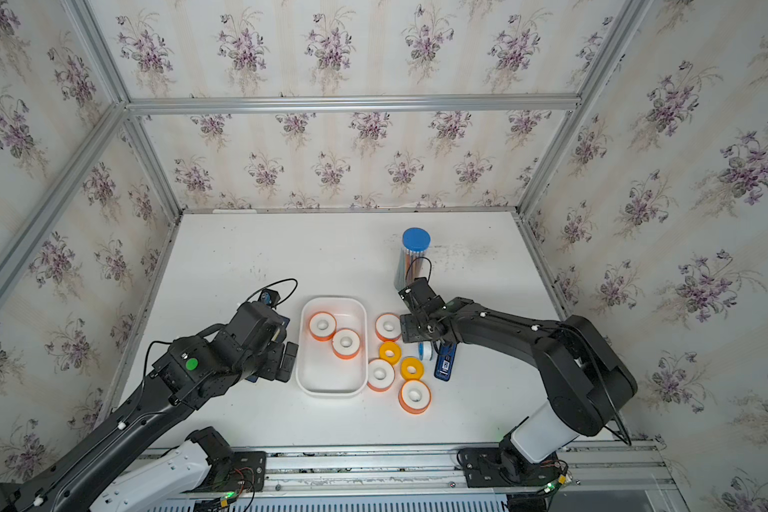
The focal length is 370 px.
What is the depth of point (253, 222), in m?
1.240
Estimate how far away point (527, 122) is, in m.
1.044
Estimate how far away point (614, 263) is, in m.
0.914
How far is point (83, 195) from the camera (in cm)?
84.0
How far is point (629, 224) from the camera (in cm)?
87.0
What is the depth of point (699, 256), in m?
0.715
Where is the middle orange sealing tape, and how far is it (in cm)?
(322, 325), 95.0 cm
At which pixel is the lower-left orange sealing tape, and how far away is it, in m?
(381, 375), 0.869 m
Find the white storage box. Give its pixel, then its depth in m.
(332, 345), 0.901 m
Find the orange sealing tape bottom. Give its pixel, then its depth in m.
(415, 396), 0.845 m
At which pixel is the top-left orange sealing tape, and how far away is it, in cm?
(388, 325), 95.8 cm
